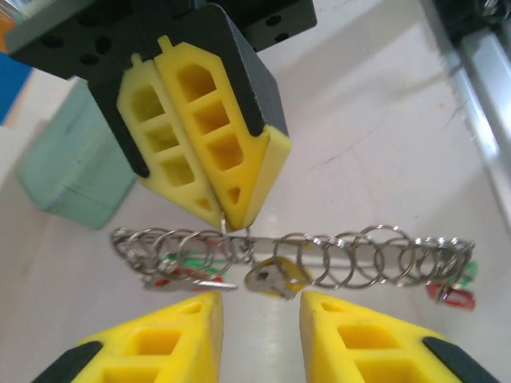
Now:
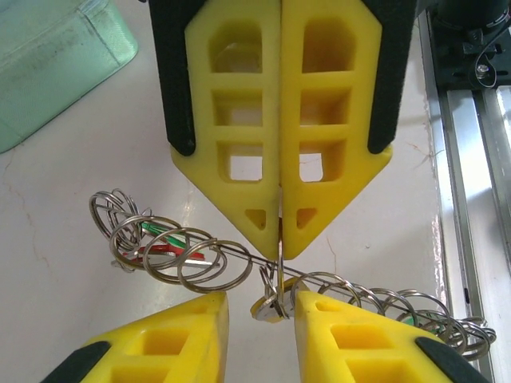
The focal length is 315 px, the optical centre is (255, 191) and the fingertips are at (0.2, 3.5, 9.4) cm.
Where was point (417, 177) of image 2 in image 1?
[449, 134]
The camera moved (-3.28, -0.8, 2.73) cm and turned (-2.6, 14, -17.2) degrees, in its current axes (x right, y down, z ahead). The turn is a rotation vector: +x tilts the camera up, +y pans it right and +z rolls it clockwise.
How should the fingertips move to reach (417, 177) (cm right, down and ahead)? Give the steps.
Same point in image 1: (449, 134)
Lens distortion: small
Without the rotation = (449, 134) rotated by (2.6, -14, 17.2) degrees = (366, 170)
Parallax in x = 366 - 417 = -51 px
Pixels from centre = 366 - 255 = 111 px
Depth = (focal length × move right - pixels from centre × move ahead) / parallax = (315 × (-3.28) - 111 × 2.73) / (-51) = (-1033.2 - 303.03) / (-51) = -1336.23 / (-51) = 26.2 cm
Right of the camera = (x - centre x) × depth / focal length = (417 - 255) × 26.2 / 315 = 13.5 cm
Down from the camera = (y - centre y) × depth / focal length = (177 - 191) × 26.2 / 315 = -1.2 cm
From the fingertips = (right, down, depth) - fingertips = (13.5, -1.2, 26.2) - (0.2, 3.5, 9.4) = (13.3, -4.7, 16.8) cm
Is that point where the fingertips would close? no
